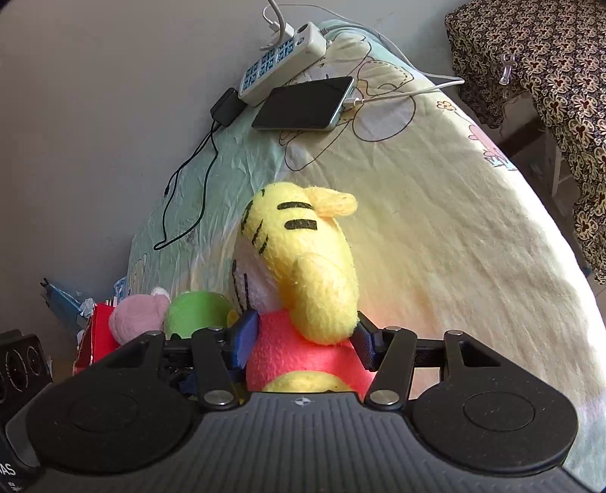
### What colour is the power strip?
White

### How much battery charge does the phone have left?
I can't tell the phone's battery level from this photo.

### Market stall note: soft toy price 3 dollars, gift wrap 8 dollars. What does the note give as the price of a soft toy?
3 dollars

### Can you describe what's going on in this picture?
A black gripper is holding a yellow plush toy with dark stripes over a cloth-covered surface, with a phone, a power strip and other soft toys nearby.

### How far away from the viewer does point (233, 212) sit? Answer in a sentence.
It's roughly 353 millimeters from the lens.

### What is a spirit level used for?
A spirit level is used to check whether a surface is perfectly horizontal or vertical.

